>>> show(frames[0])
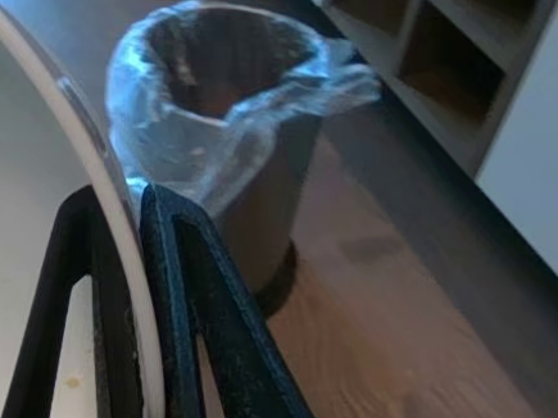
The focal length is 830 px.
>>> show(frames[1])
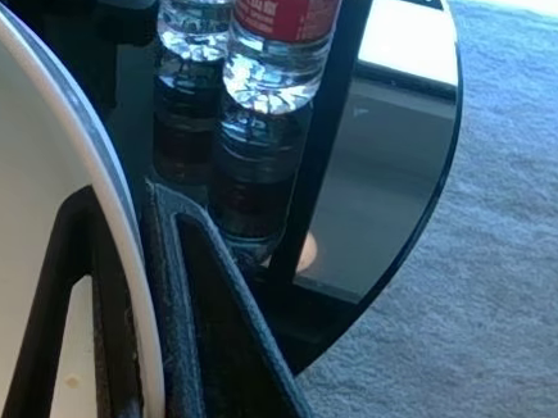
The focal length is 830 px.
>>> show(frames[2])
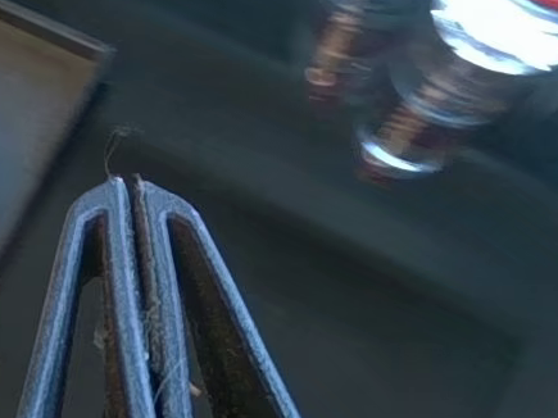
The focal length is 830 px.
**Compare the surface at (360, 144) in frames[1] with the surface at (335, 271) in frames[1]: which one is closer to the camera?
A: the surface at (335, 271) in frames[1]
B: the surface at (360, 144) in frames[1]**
A

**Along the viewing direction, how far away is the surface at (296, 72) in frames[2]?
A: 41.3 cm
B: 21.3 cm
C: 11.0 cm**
A

